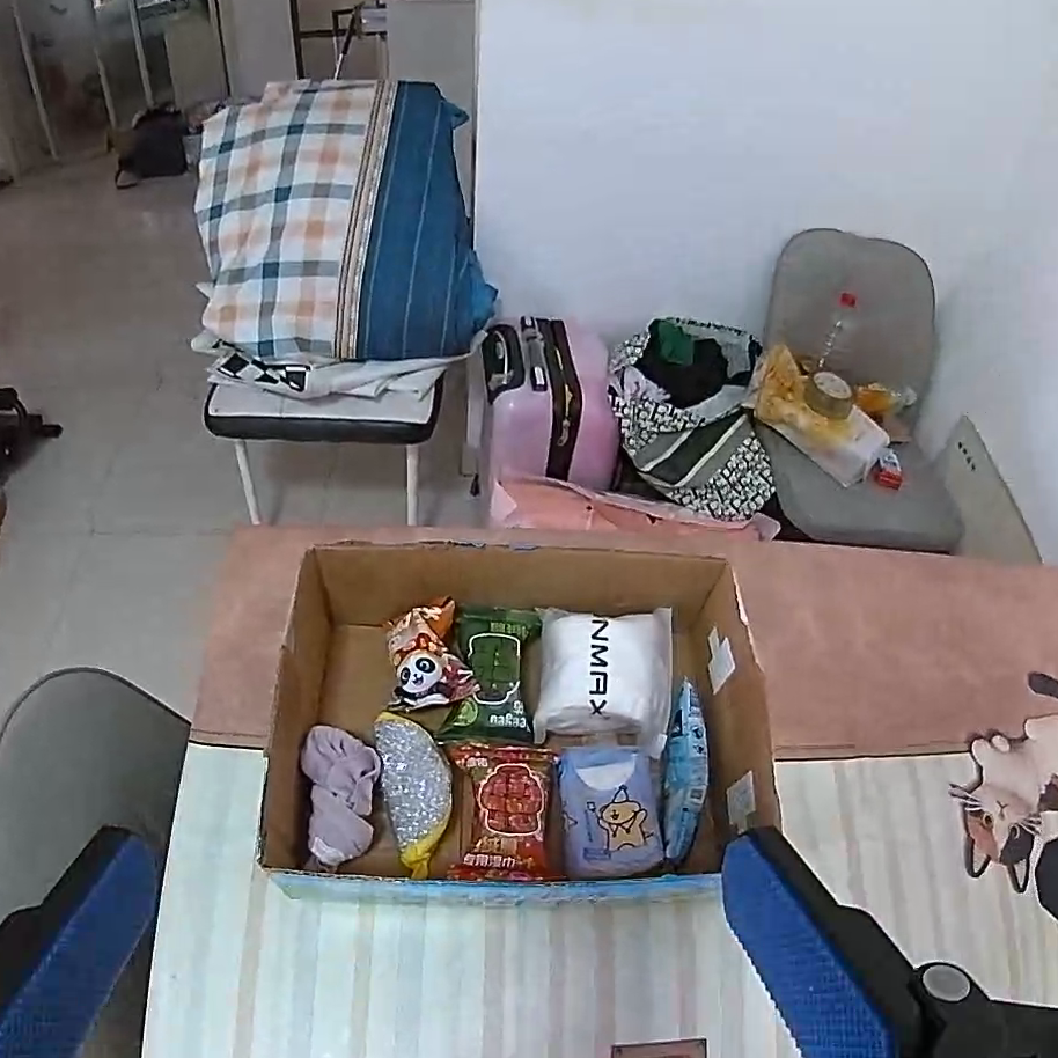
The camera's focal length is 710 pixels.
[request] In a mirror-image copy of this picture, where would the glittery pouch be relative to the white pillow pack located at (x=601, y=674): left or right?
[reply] right
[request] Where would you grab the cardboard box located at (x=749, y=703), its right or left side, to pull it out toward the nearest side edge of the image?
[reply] right
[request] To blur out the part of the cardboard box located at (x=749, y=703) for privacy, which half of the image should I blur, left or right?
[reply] right
